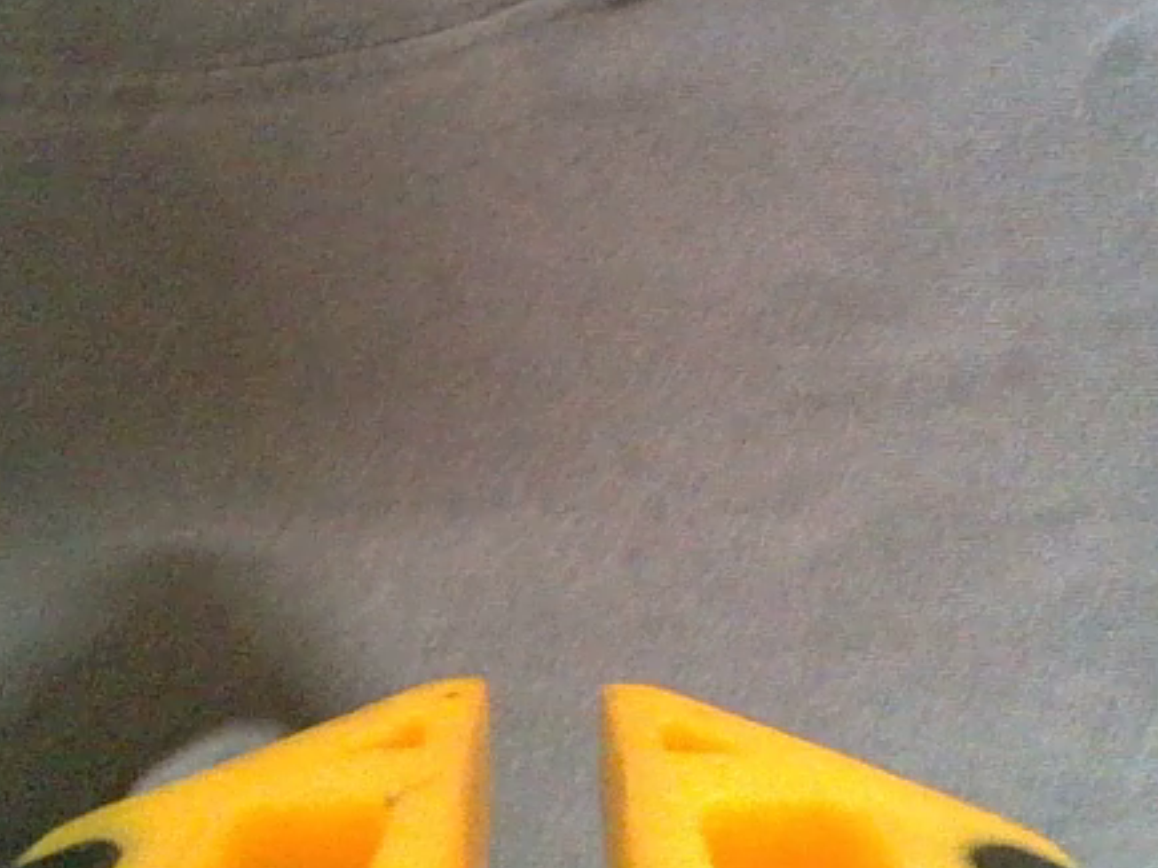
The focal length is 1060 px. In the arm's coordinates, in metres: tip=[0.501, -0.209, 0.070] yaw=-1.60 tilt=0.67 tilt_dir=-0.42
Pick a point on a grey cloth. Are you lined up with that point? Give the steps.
Grey cloth: pixel (411, 203)
Spot straight below the gripper: (418, 651)
Offset right in the image ≈ -0.003 m
Offset up in the image ≈ 0.064 m
Image right, in the arm's axes = (cos(yaw), sin(yaw)) = (cos(-1.60), sin(-1.60)) = (-0.029, -1.000)
Image up, in the arm's axes = (-sin(yaw), cos(yaw)) = (1.000, -0.029)
Move = offset right * image right + offset up * image up = -0.003 * (-0.029, -1.000) + 0.064 * (1.000, -0.029) = (0.064, 0.001) m
Target = tip + move = (0.501, -0.209) + (0.064, 0.001) = (0.565, -0.208) m
Length of the move = sqrt(0.064^2 + 0.001^2) = 0.064 m
Lined up (within 0.02 m)? 0.064 >= 0.02, so no
